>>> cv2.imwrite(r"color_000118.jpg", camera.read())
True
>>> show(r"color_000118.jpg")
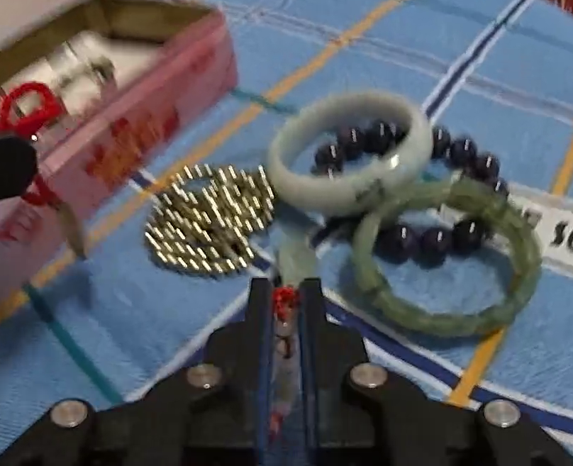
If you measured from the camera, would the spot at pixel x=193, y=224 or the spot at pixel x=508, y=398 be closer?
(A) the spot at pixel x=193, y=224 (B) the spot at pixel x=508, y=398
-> B
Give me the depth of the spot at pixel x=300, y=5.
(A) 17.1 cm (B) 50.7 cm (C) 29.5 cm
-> C
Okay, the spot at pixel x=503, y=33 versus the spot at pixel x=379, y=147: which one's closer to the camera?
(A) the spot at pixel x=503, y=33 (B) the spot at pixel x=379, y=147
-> B
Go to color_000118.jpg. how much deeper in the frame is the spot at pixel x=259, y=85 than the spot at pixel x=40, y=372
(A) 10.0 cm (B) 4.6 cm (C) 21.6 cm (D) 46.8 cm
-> A
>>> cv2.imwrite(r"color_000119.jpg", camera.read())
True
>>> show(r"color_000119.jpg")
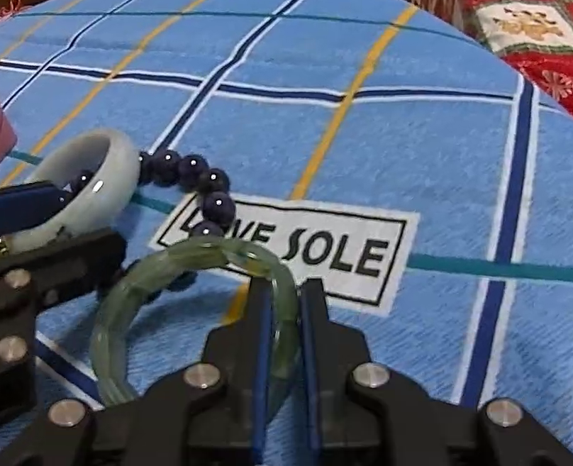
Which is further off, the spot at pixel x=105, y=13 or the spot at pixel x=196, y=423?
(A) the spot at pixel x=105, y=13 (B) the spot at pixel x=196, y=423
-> A
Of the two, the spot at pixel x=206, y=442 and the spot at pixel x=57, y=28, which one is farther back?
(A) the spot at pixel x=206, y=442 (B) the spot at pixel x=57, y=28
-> B
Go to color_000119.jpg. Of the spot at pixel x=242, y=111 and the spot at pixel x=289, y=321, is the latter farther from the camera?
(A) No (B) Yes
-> A
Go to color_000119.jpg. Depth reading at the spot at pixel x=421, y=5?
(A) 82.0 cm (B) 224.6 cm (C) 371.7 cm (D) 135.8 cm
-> A
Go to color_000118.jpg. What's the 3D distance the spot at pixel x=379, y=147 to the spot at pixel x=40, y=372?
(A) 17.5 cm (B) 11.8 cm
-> A
